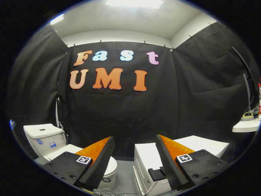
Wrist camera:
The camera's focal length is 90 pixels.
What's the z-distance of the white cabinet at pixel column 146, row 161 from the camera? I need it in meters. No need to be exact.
0.28m

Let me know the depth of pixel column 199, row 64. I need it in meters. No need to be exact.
0.83m

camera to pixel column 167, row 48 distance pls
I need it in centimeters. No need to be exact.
133cm

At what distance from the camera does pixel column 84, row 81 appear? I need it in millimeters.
1144mm

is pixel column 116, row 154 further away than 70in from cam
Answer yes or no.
no

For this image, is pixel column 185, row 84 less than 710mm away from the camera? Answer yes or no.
no

